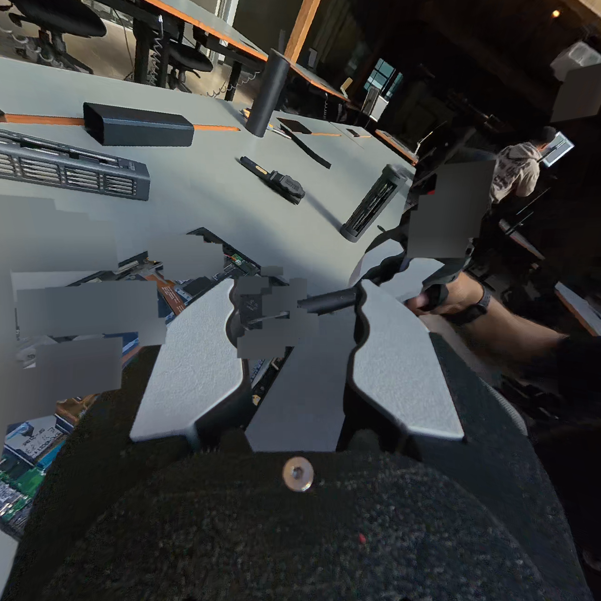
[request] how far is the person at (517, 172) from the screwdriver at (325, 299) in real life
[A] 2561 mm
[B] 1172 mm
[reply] [A]
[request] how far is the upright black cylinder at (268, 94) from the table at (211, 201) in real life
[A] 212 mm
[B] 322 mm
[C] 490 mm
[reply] [C]
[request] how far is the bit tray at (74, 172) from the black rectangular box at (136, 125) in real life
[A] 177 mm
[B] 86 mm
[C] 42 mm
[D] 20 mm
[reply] [A]
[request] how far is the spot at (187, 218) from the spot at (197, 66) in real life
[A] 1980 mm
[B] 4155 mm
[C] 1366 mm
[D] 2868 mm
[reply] [D]
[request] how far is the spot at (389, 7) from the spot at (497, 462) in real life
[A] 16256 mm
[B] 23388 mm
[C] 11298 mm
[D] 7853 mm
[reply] [D]
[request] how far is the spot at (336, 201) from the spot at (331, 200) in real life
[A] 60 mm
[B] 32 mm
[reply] [B]
